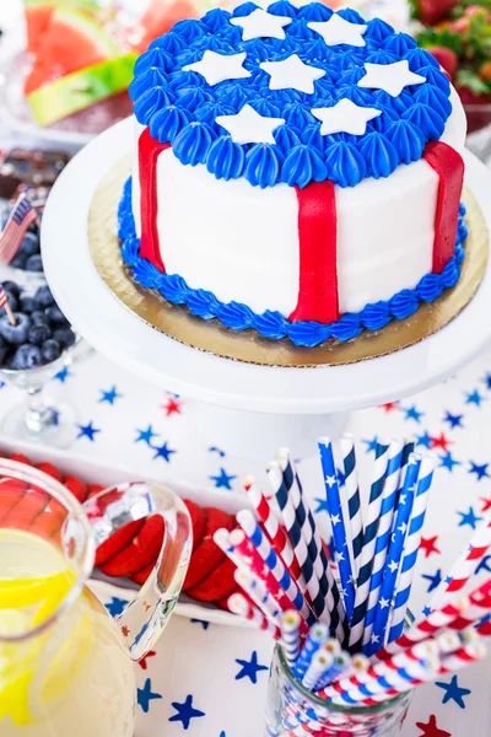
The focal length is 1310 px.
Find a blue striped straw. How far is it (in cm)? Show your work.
Position in the image: (368, 548)
Endpoints: (354, 651), (383, 445)
Span in the image = √((383 − 354)² + (651 − 445)²) = 208 px
Real span ≈ 11.7 cm
Distance = focal length × real span / span in the image = 1310 × 11.7 / 208 = 73.7 cm
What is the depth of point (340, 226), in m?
0.886
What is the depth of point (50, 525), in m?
0.723
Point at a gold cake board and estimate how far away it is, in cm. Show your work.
Position in the image: (251, 340)
Endpoints: (100, 274), (457, 315)
Span in the image = √((457 − 100)² + (315 − 274)²) = 359 px
Real span ≈ 25.6 cm
Distance = focal length × real span / span in the image = 1310 × 25.6 / 359 = 93.4 cm
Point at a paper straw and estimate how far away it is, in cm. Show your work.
Position in the image: (383, 536)
Endpoints: (368, 651), (398, 440)
Span in the image = √((398 − 368)² + (651 − 440)²) = 213 px
Real span ≈ 11.8 cm
Distance = focal length × real span / span in the image = 1310 × 11.8 / 213 = 72.6 cm
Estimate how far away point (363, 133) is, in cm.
89.7
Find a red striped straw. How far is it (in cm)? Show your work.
Position in the image: (274, 530)
Endpoints: (247, 477), (305, 590)
Span in the image = √((305 − 247)² + (590 − 477)²) = 127 px
Real span ≈ 6.8 cm
Distance = focal length × real span / span in the image = 1310 × 6.8 / 127 = 70.1 cm
